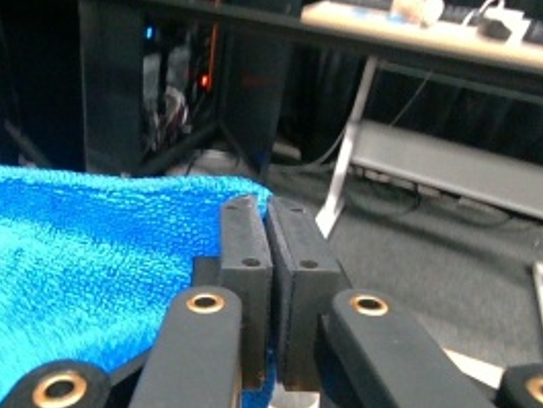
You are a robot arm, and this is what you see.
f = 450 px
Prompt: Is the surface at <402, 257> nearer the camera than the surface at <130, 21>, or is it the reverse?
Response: surface at <130, 21>

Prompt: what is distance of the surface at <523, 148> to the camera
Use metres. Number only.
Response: 1.71

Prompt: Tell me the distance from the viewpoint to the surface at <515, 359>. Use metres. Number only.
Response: 1.24

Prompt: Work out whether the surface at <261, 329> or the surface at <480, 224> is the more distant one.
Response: surface at <480, 224>

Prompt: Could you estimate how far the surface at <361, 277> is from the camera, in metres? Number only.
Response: 1.44

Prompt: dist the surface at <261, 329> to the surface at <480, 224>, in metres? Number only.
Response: 1.89

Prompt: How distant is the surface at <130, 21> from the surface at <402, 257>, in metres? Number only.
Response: 1.15

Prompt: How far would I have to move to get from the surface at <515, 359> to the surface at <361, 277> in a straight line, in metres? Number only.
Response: 0.45

